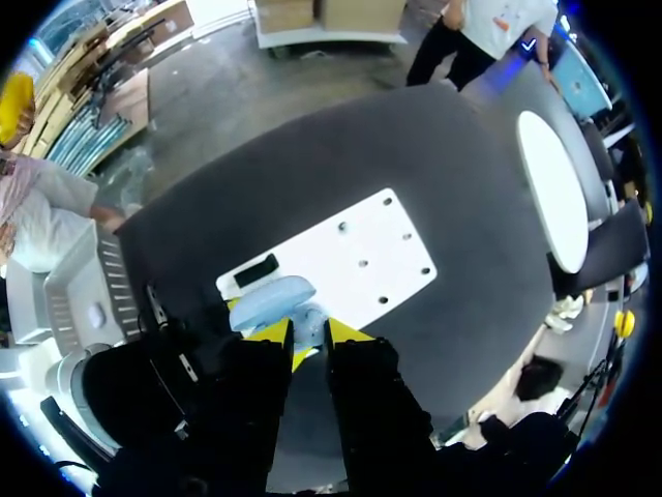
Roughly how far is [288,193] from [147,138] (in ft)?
5.172

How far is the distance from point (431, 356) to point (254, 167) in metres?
0.423

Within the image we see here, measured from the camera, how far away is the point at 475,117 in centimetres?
36.9

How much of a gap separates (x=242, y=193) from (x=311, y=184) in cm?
10.6

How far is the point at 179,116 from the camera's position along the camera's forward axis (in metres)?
1.129

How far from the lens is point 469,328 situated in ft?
0.986

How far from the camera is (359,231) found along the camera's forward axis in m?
0.307

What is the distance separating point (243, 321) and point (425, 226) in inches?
12.34

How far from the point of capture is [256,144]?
0.329m

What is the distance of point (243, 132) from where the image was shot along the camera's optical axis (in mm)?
1120

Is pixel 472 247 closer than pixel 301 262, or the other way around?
pixel 301 262

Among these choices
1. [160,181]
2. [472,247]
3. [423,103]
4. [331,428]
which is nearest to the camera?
[331,428]

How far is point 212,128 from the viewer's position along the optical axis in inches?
44.10

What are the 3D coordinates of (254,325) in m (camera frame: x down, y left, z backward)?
(0.045, 0.034, -0.109)

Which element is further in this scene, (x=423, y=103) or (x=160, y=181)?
(x=160, y=181)

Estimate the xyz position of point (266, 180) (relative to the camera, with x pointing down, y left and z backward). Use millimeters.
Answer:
(-93, 79, -320)

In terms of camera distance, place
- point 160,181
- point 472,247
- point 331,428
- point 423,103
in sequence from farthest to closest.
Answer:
point 160,181 → point 423,103 → point 472,247 → point 331,428

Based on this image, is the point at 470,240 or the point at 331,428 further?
the point at 470,240

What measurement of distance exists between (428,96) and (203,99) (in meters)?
1.486

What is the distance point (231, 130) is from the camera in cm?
112.0

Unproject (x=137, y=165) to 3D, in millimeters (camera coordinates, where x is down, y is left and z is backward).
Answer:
(-530, 1252, -1060)

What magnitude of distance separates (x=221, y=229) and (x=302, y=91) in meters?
1.294

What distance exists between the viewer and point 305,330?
4.33 inches
